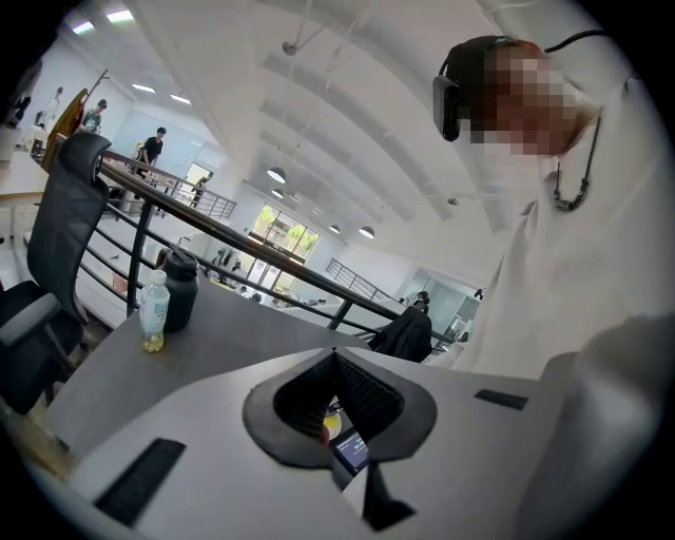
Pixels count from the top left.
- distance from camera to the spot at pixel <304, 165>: 3.607 m
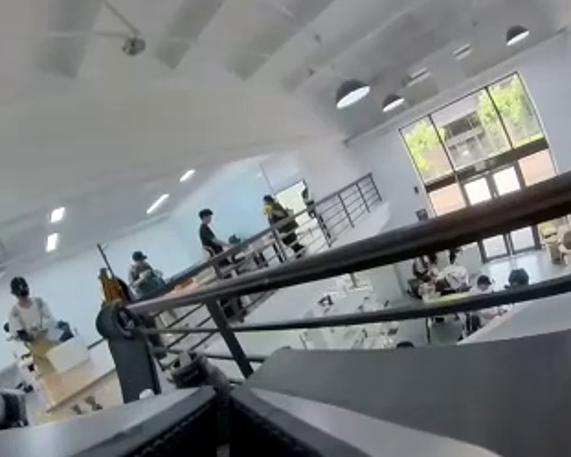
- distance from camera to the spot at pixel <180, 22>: 2.190 m
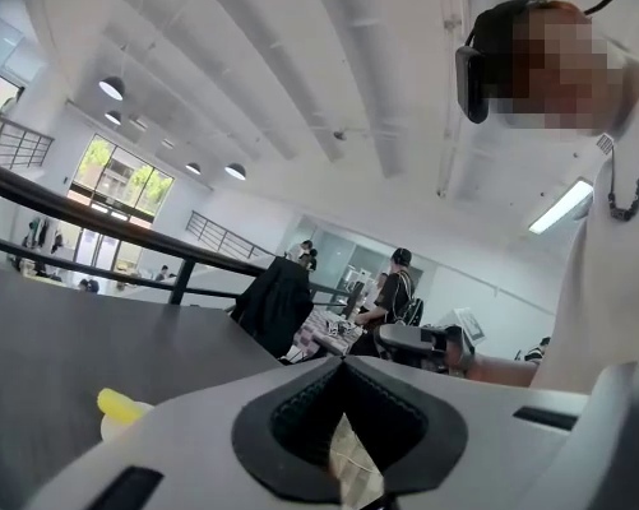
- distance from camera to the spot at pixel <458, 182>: 2.340 m
